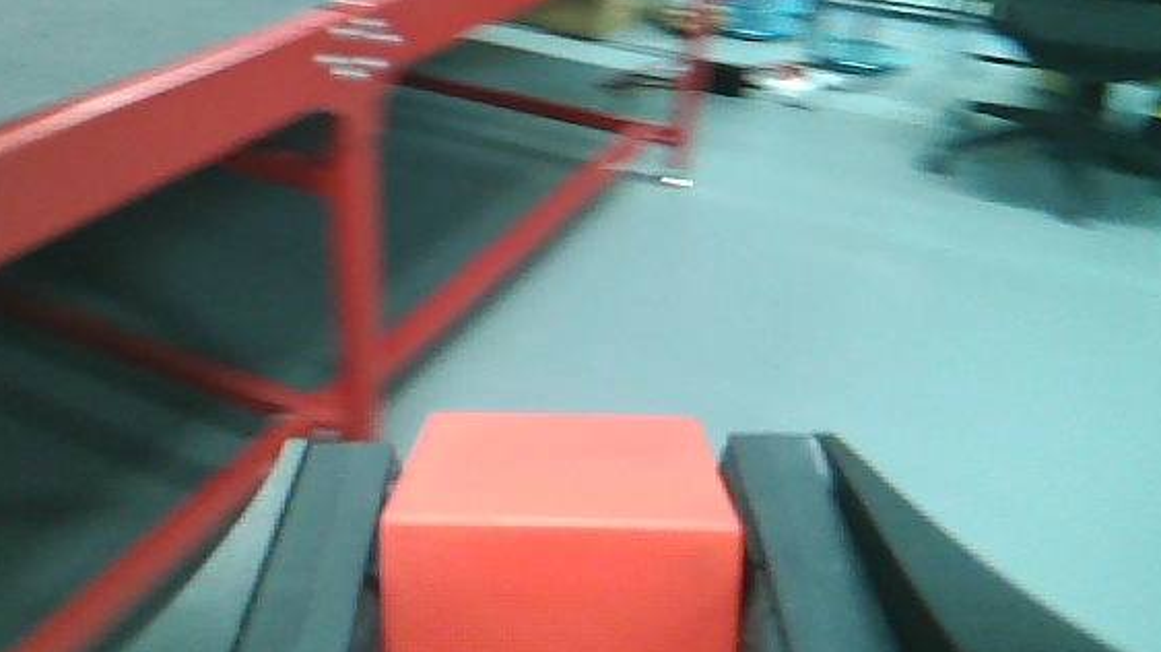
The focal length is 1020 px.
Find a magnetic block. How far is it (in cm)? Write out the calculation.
Position in the image: (559, 551)
Opposite edges: (382, 584), (739, 584)
Size in pixels = 739 - 382 = 357 px
True size ~ 3.4 cm
Depth = focal length * true size / size in pixels = 1020 * 3.4 / 357 = 9.7 cm
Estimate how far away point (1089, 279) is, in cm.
221.5
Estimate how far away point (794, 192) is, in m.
2.54
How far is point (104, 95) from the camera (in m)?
0.92
